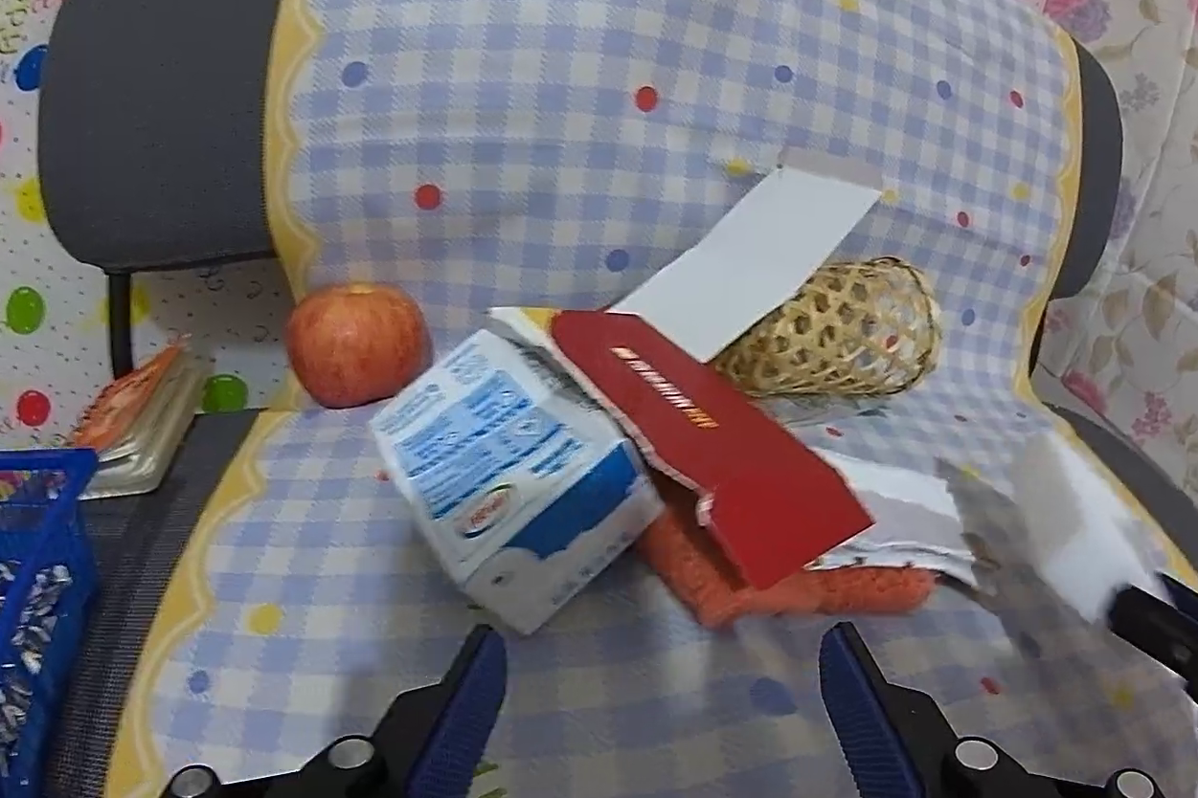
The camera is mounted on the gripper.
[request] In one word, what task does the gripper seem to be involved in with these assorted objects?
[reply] Sorting
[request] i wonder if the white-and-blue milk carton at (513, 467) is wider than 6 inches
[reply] no
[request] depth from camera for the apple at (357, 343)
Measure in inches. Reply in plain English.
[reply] The apple at (357, 343) sits about 10.5 inches away.
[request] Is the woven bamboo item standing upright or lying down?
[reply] Lying on its side
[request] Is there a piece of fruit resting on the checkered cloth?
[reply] Yes, there is an apple on the cloth.
